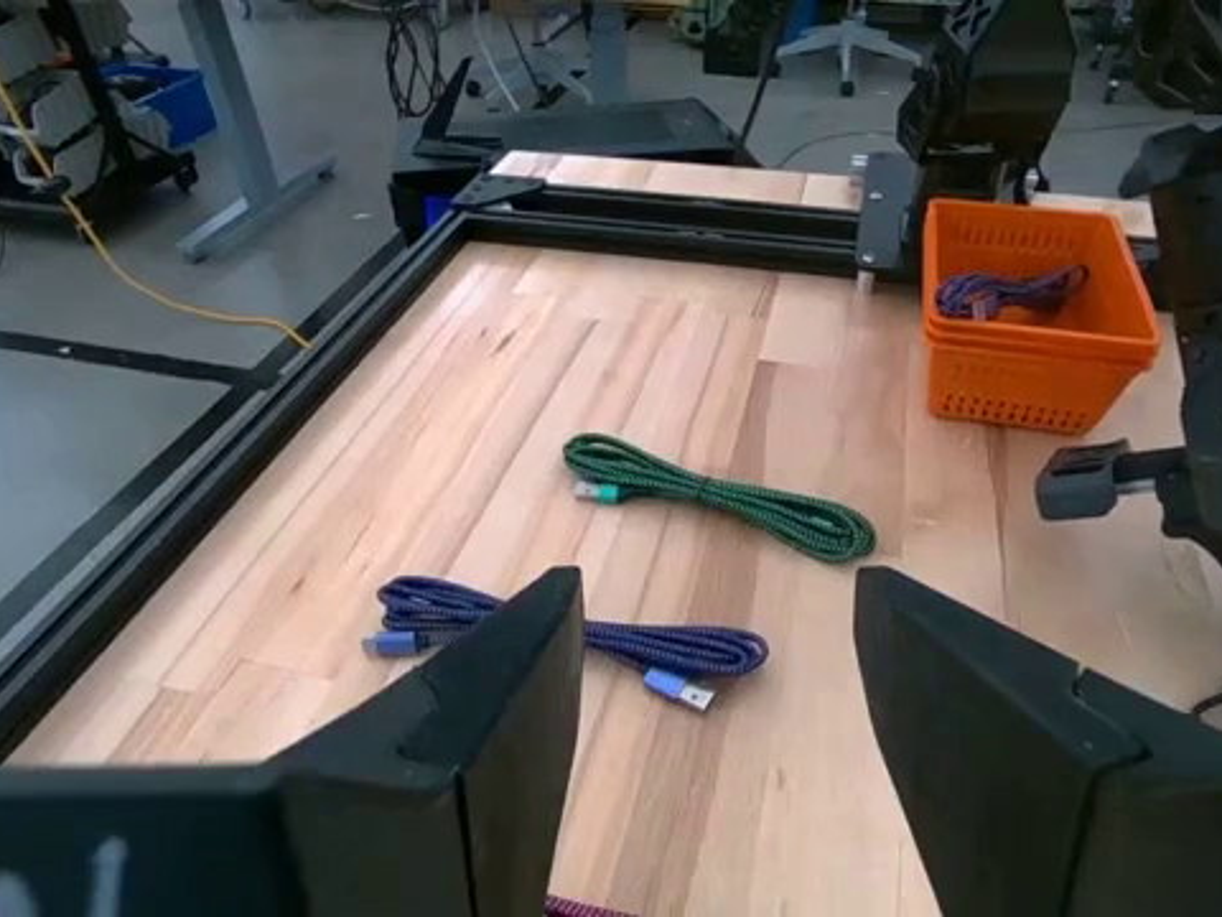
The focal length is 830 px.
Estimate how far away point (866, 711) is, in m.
0.335
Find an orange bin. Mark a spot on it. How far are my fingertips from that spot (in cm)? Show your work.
Where the fingertips would meet: at (728, 610), depth ≈ 11.0 cm
Orange bin: at (1037, 370), depth ≈ 43.0 cm
Ahead = object depth - fingertip depth = 43.0 - 11.0 = 32.0 cm
Right of the fingertips ≈ 19.2 cm
Down from the fingertips ≈ -6.9 cm
Total distance = √(ahead² + right² + down²) = √(32.0² + 19.2² + (-6.9)²) = 38.0 cm
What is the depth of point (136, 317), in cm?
235.4
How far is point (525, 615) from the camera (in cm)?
9.0
